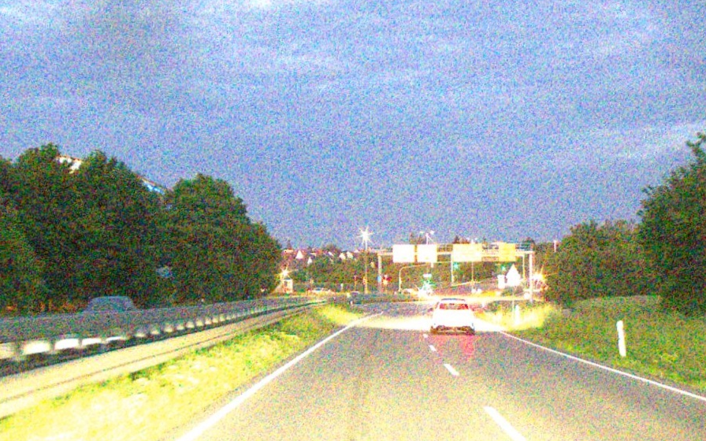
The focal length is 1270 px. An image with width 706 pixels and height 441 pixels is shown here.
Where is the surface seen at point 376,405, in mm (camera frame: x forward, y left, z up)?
(17558, -322, -2450)

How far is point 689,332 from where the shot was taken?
35.4 m

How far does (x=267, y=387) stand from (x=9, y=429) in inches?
403

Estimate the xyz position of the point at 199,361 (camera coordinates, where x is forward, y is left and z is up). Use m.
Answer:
(19.09, 2.30, -2.02)

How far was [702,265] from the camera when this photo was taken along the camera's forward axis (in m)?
52.9

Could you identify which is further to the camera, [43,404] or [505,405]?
[505,405]

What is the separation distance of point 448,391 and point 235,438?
7.16m

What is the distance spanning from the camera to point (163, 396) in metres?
14.8

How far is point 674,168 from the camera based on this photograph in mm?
59363

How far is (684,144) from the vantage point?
164 feet

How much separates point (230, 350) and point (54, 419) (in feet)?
39.9

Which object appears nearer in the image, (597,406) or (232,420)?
(232,420)

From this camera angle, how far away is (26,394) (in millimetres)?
11193

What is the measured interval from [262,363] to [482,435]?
11.9m

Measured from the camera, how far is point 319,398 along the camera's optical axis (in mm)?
18749

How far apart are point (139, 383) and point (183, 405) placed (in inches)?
29.0

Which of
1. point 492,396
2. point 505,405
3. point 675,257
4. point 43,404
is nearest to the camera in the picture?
point 43,404

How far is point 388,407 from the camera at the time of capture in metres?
17.3

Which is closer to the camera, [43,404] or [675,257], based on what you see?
[43,404]

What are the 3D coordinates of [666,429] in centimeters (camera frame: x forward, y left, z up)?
(1465, -367, -233)

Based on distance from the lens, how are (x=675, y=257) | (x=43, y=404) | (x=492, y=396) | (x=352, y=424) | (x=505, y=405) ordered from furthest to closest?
(x=675, y=257)
(x=492, y=396)
(x=505, y=405)
(x=352, y=424)
(x=43, y=404)

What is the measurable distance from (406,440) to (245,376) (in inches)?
369

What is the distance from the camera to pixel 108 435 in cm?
1142
